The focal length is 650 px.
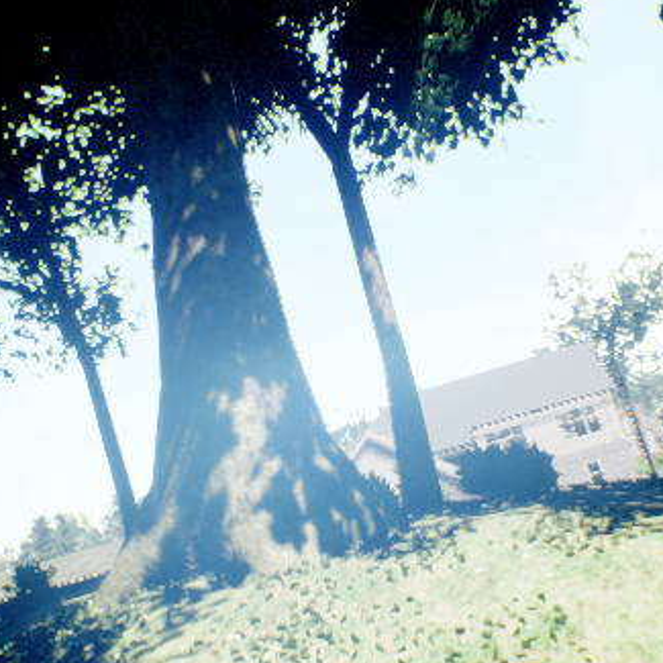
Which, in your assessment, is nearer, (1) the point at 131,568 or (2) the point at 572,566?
(2) the point at 572,566

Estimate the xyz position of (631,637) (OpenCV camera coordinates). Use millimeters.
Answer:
(2467, 2528, 5156)

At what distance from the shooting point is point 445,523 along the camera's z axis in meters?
9.58

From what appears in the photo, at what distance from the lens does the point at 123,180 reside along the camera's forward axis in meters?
22.5

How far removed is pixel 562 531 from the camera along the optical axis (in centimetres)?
766

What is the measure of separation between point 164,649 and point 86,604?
13.1ft

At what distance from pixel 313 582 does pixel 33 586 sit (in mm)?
25621

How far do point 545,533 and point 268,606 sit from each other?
356 centimetres

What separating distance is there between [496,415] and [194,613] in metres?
40.7

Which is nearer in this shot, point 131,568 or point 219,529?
point 219,529

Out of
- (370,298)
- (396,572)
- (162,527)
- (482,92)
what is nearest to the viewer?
(396,572)

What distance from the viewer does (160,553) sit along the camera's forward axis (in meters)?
9.70

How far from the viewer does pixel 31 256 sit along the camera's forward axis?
26.1m

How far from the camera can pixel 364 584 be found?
7.36m

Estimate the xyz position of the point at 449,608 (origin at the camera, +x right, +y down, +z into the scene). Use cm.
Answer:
(118, 279, 632)

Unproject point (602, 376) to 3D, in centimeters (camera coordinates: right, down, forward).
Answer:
(1920, 331, 4565)

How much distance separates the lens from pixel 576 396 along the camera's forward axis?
44691 mm

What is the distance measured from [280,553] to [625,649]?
15.8 ft

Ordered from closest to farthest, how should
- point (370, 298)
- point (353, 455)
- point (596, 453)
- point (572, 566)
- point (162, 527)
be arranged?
point (572, 566), point (162, 527), point (370, 298), point (353, 455), point (596, 453)

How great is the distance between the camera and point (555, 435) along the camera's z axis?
44654 millimetres

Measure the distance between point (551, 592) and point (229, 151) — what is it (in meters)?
8.04

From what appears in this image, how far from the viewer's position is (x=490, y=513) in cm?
998

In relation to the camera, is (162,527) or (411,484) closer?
(162,527)
